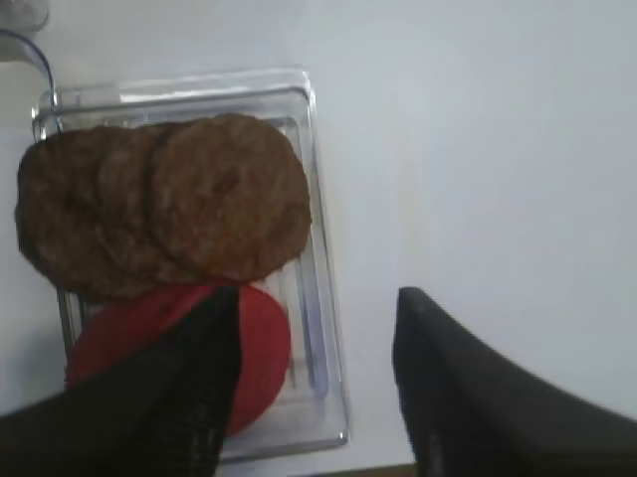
| gripper opening for the patty seen at column 229, row 196 | 3.4 inches |
